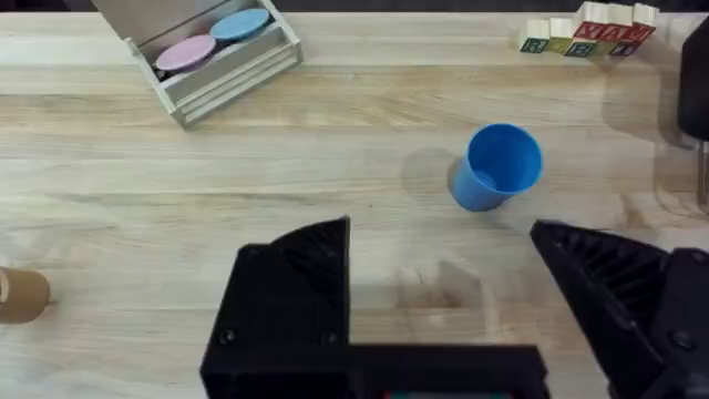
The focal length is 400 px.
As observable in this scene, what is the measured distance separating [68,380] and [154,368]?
0.100 meters

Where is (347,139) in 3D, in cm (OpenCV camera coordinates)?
(-0.5, -8.4, 52.3)

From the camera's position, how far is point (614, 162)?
0.507 meters

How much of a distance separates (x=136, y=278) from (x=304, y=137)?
271mm

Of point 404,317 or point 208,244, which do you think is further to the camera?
point 208,244

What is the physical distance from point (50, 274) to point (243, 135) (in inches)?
11.54

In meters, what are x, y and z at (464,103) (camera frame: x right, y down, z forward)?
(0.150, -0.133, 0.535)

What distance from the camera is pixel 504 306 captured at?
457mm

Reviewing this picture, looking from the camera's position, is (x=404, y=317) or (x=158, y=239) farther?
(x=158, y=239)

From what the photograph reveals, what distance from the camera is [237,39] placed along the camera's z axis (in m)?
0.570

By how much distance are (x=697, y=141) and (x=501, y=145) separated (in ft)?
0.942

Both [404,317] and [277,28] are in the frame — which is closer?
[404,317]

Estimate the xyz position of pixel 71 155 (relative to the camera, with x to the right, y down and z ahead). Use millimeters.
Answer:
(-388, -66, 558)

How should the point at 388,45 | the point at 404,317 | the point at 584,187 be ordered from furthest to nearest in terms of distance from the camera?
1. the point at 388,45
2. the point at 584,187
3. the point at 404,317

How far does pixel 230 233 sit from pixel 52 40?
0.445m

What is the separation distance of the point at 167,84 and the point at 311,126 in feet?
0.665

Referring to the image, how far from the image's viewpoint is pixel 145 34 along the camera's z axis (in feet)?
1.831

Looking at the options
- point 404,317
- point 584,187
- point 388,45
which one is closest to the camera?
point 404,317

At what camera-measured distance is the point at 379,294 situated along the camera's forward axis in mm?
465

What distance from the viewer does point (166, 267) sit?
1.644 feet

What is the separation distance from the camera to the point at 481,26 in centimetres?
57.1

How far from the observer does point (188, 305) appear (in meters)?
0.487

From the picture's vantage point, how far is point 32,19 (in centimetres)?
64.6
